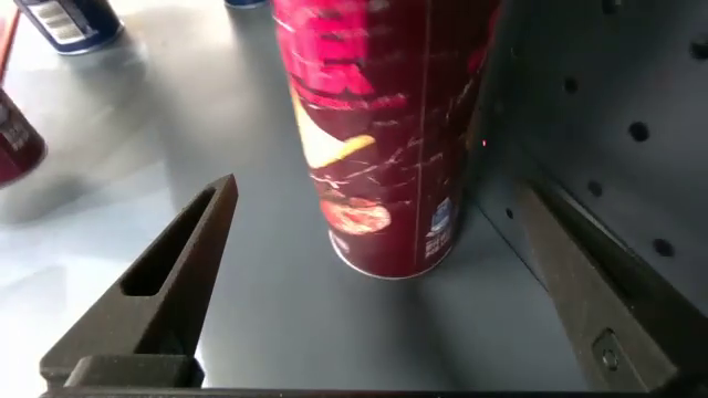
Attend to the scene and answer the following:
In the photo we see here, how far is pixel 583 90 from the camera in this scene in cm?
10.8

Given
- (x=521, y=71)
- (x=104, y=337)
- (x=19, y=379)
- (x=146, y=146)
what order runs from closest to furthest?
(x=104, y=337) → (x=521, y=71) → (x=19, y=379) → (x=146, y=146)

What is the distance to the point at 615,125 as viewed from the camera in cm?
10.3

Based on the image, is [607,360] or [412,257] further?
[412,257]

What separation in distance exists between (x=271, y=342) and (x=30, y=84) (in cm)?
33.3

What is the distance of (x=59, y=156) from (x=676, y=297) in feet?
1.116

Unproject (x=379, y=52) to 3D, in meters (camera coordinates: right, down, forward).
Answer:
(0.006, -0.032, 0.080)

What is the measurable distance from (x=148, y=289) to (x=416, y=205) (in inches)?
3.41

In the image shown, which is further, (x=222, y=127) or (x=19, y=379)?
(x=222, y=127)

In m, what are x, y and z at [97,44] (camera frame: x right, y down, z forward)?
(-0.242, -0.146, 0.340)

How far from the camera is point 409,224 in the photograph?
0.140 m

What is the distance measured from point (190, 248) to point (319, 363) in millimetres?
104

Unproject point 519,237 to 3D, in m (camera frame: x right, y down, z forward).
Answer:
(0.081, 0.019, 0.174)

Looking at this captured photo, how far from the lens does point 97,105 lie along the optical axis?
0.960 ft

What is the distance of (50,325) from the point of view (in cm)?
18.5

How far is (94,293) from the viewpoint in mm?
194

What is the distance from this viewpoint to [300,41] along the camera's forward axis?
0.082 metres

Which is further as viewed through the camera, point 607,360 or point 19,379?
point 19,379

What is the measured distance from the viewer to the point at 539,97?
125 mm

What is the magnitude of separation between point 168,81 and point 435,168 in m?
0.274

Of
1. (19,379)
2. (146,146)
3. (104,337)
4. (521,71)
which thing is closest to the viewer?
(104,337)

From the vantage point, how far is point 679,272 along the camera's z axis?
4.06 inches
